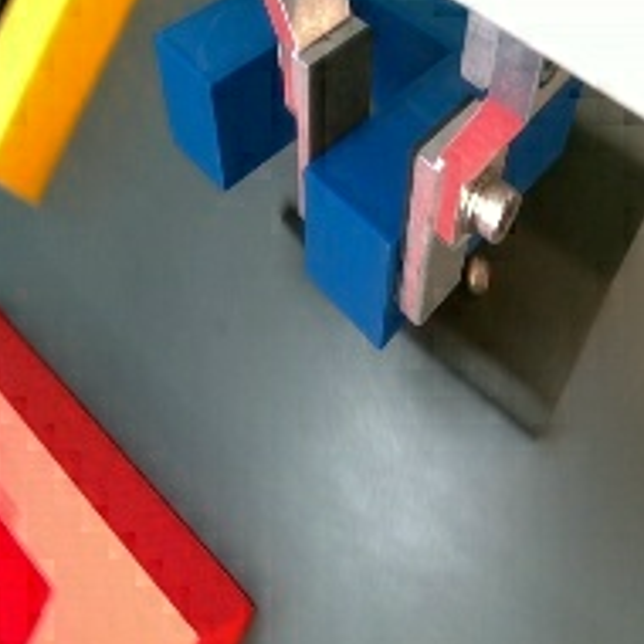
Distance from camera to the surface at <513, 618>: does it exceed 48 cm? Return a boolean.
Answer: false
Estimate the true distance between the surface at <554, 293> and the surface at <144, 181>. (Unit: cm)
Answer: 22.5 cm
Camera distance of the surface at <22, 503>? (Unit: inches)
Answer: 9.3 in
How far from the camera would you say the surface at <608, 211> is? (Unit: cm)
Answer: 20.4 cm
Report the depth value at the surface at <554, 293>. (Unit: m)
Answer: 0.222 m
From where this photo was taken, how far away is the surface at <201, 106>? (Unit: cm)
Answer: 17.5 cm
